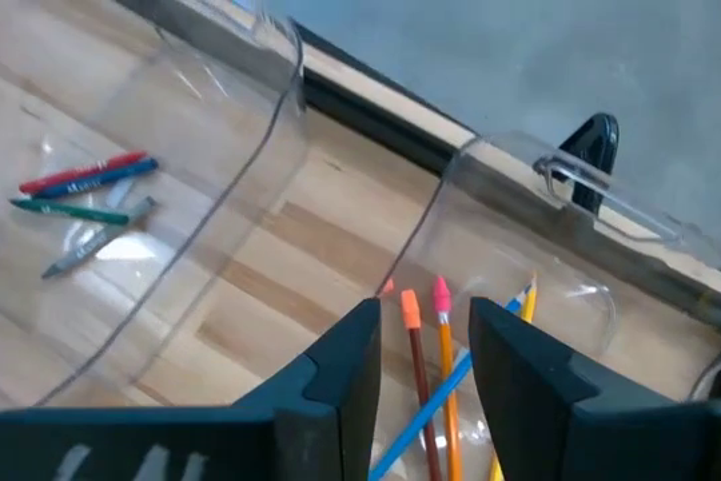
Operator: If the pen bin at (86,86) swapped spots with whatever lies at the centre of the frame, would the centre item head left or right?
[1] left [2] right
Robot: 1
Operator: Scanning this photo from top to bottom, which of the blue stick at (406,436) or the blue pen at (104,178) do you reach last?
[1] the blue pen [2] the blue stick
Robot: 2
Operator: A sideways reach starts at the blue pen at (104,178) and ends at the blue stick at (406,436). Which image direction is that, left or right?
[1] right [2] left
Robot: 1
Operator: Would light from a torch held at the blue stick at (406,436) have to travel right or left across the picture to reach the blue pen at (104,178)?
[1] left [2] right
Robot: 1
